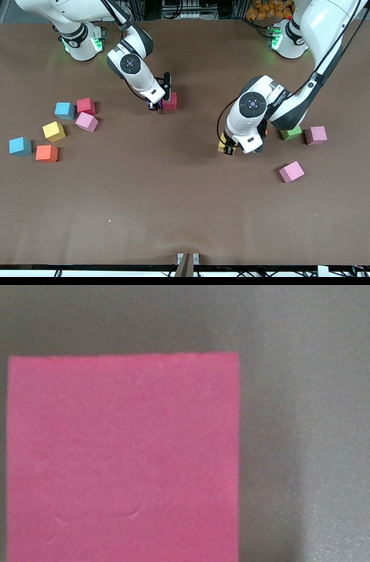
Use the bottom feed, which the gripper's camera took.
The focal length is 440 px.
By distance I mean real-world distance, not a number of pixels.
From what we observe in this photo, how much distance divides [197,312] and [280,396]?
44 millimetres

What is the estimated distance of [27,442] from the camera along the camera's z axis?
0.354 feet

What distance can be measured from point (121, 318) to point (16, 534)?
0.10 m

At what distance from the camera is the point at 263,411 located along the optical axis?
162 mm

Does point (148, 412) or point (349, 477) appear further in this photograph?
point (349, 477)

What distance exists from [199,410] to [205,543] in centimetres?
3.1

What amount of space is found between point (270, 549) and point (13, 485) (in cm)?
9.5

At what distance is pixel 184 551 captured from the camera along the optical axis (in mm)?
102

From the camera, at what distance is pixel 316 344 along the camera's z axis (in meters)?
0.16

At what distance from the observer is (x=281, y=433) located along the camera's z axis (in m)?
0.16

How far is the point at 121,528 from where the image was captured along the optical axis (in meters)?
0.10

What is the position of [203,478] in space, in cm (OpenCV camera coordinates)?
(0.4, 1.3, 10.3)

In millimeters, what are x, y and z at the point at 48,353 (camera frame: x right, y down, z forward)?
(-53, -27, 173)

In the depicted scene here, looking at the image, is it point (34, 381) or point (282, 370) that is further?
point (282, 370)

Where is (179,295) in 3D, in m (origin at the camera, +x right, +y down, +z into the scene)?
(-0.002, -0.048, 0.169)

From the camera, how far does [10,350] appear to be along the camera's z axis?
17.5 centimetres

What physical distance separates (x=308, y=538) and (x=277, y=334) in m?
0.07

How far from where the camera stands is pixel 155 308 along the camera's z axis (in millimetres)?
170

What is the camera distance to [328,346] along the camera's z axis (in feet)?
0.53

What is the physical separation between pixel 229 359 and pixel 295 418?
0.213 ft

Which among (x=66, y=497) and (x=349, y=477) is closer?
(x=66, y=497)
